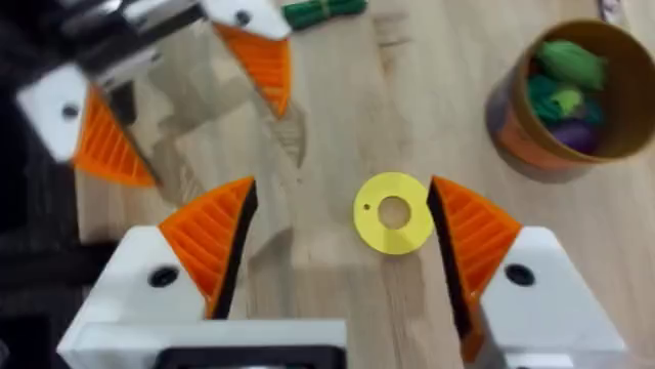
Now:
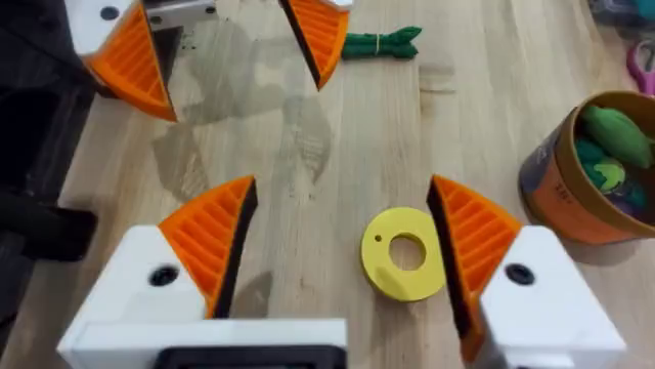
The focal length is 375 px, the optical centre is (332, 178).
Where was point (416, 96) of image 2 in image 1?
[375, 54]
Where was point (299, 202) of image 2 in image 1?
[290, 188]
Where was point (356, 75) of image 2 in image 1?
[313, 45]
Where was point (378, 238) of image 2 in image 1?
[366, 206]
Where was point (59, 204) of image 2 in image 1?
[81, 238]
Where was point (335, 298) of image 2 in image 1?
[340, 265]
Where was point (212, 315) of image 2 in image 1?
on the gripper
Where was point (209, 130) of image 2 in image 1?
[190, 139]
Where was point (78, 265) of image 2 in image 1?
hidden
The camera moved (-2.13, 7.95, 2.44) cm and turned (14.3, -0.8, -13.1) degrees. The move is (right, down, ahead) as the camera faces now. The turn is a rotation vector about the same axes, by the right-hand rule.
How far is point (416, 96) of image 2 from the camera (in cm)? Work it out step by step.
In image 1: (375, 54)
Lens distortion: small
With the camera's turn undone = (375, 54) rotated by (-14.3, 0.8, 13.1) degrees = (394, 164)
Shift in y = 164 − 96 = 68 px
Pixels from centre = 164 − 178 = -14 px
Depth = (focal length × move down − pixels from centre × move ahead) ÷ shift = (375 × 7.95 − (-14) × 2.44) ÷ 68 = (2981.25 − (-34.16)) ÷ 68 = 3015.41 ÷ 68 = 44.3 cm
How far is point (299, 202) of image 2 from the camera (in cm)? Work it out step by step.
In image 1: (290, 188)
Lens distortion: small
With the camera's turn undone = (290, 188) rotated by (-14.3, 0.8, 13.1) degrees = (282, 274)
Shift in y = 274 − 202 = 72 px
Pixels from centre = 274 − 178 = 96 px
Depth = (focal length × move down − pixels from centre × move ahead) ÷ shift = (375 × 7.95 − 96 × 2.44) ÷ 72 = (2981.25 − 234.24) ÷ 72 = 2747.01 ÷ 72 = 38.2 cm
